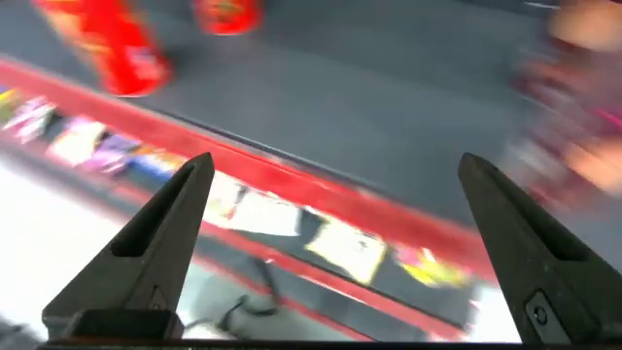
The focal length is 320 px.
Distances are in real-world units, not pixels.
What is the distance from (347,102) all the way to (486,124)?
0.437 ft

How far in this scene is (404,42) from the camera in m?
0.371

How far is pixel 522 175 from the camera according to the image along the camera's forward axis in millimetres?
237

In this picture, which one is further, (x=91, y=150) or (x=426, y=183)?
(x=91, y=150)

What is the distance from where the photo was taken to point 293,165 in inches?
11.37

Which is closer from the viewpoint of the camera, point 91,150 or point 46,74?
point 46,74

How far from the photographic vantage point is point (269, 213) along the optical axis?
0.688 meters

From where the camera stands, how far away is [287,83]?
0.345 metres

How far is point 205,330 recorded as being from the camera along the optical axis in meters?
1.070

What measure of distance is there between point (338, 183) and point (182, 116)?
17.6 cm

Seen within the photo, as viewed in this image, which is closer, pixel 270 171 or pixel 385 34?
pixel 270 171

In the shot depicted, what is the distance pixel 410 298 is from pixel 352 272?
120 mm

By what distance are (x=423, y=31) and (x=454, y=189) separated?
217 mm

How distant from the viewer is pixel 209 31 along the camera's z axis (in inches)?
15.86

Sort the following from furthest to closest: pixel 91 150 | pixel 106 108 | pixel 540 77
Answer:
pixel 91 150, pixel 106 108, pixel 540 77

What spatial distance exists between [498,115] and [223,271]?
972 mm

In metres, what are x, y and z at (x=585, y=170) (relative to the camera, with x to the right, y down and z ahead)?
(0.169, -0.003, 0.195)

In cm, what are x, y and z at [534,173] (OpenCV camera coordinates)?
(15.9, -0.1, 22.6)

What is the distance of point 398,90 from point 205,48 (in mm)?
234

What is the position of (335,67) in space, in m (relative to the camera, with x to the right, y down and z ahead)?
(0.030, -0.119, 0.354)

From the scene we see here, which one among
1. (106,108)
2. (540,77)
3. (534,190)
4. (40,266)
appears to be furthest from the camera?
(40,266)

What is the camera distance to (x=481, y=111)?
311 millimetres

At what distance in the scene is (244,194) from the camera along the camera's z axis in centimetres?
71.2
